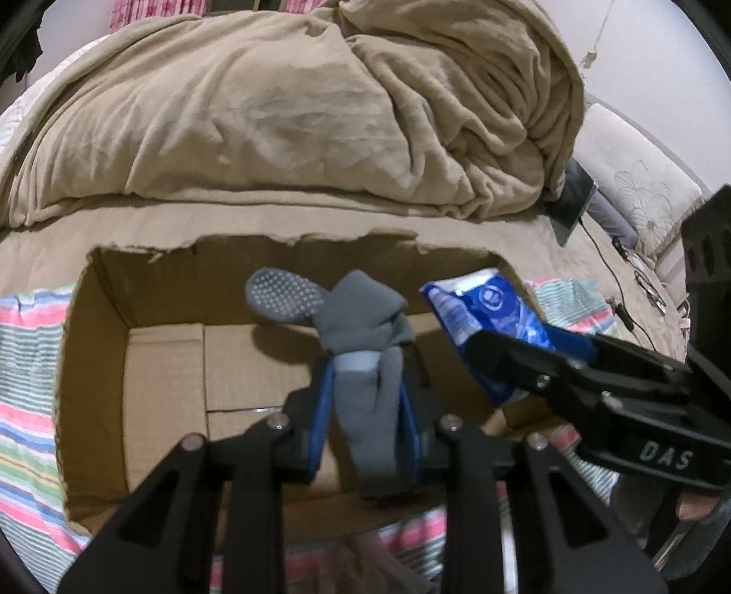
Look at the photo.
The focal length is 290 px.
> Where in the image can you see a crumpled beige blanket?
294,113
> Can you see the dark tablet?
Yes
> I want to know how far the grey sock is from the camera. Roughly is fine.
12 cm
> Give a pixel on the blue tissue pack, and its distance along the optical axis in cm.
466,309, 13 cm
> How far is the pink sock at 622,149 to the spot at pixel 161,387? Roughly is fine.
No pink sock visible
